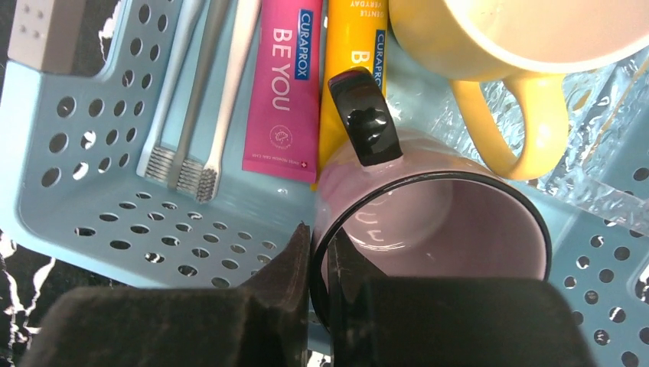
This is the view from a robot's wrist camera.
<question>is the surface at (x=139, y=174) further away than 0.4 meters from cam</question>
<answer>No</answer>
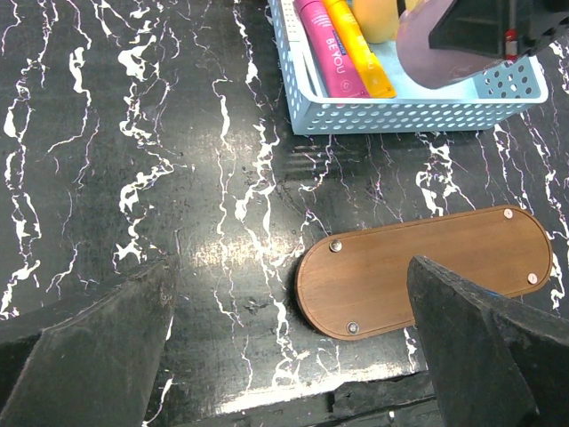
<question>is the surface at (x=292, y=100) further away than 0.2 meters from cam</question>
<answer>Yes</answer>
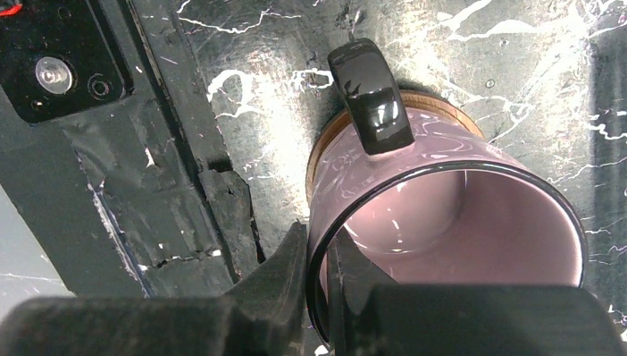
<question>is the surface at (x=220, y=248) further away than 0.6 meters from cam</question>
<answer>No</answer>
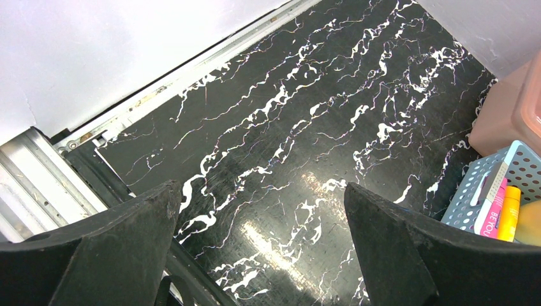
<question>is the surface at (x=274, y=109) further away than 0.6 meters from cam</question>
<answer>No</answer>
